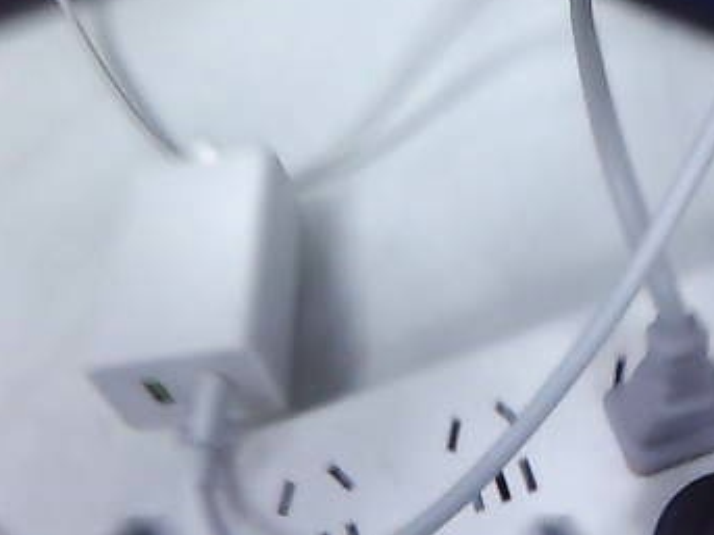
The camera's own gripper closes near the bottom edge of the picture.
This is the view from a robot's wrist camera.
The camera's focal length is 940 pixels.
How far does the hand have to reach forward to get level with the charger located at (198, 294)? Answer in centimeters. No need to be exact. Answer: About 13 cm along the axis.
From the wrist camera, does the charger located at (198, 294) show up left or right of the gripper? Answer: Left, judging by the image.
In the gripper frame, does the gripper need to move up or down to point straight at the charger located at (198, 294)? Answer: Move the gripper down.
